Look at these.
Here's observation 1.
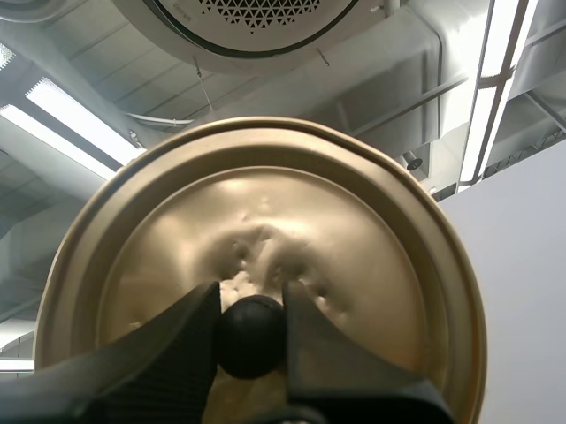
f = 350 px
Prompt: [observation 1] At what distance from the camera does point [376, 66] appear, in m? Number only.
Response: 1.62

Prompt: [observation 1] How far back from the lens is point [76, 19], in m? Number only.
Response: 1.24

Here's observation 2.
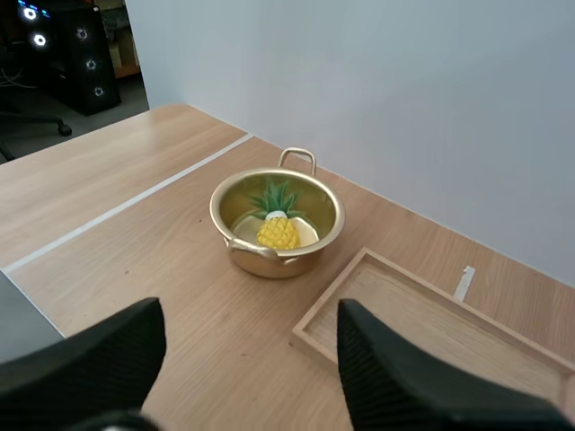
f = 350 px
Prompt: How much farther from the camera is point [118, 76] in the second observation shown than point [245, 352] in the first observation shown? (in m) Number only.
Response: 2.17

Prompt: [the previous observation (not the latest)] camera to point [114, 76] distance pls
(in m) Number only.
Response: 1.46

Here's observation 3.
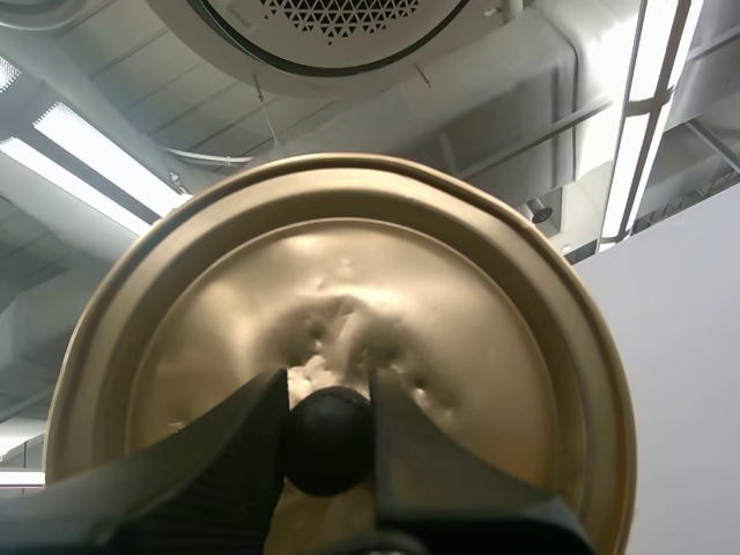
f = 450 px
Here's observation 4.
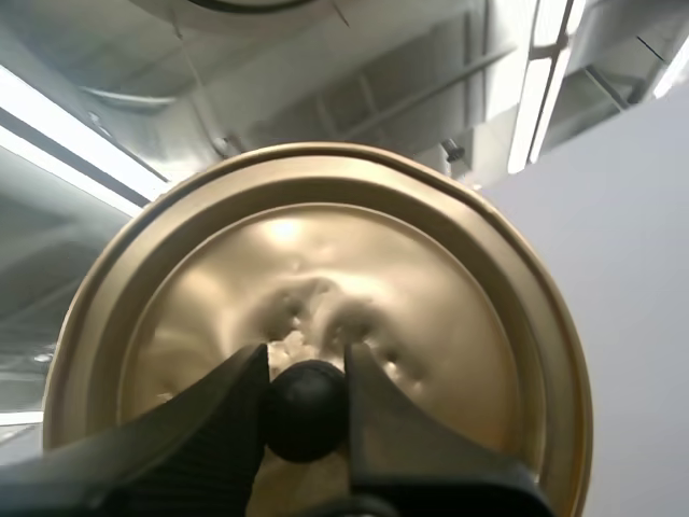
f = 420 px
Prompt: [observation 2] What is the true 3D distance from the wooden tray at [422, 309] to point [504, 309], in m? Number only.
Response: 0.11

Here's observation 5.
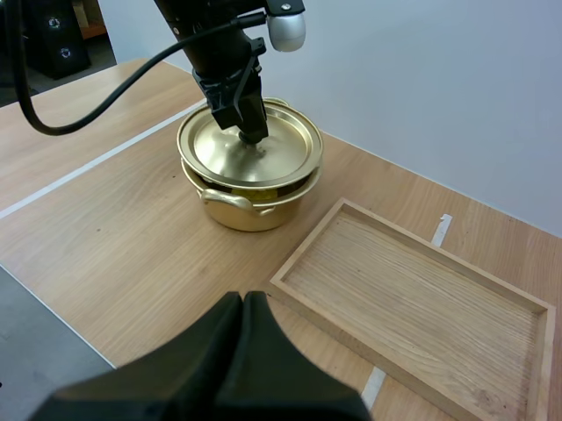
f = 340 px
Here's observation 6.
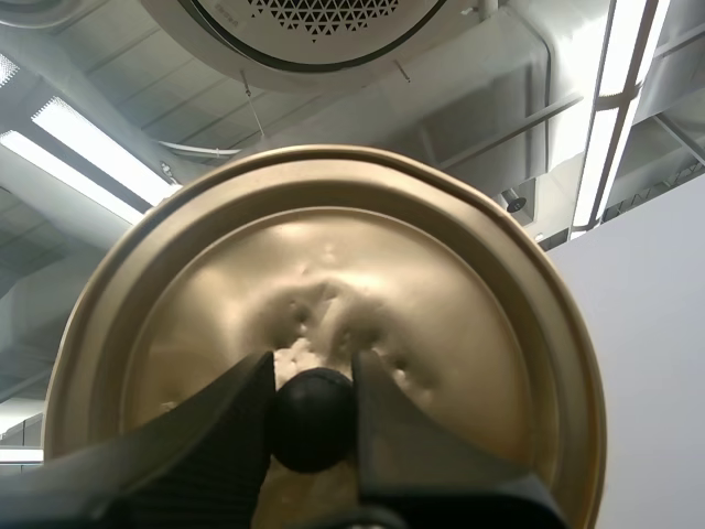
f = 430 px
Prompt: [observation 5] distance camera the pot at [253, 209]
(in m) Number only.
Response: 0.36

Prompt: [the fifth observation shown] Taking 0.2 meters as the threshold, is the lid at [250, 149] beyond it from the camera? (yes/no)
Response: Yes

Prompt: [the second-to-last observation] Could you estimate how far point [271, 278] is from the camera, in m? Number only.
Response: 0.35

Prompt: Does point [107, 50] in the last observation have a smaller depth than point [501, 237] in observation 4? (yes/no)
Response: No

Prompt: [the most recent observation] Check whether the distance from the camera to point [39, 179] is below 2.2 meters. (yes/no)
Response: Yes

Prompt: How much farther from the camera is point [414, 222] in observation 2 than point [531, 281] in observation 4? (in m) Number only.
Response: 0.41

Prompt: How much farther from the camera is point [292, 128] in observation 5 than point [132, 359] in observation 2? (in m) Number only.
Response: 0.33

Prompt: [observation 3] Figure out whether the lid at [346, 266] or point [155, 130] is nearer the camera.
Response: lid at [346, 266]

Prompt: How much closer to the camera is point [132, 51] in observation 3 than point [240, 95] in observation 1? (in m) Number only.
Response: 0.34

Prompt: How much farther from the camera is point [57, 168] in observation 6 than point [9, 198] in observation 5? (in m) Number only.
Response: 0.77

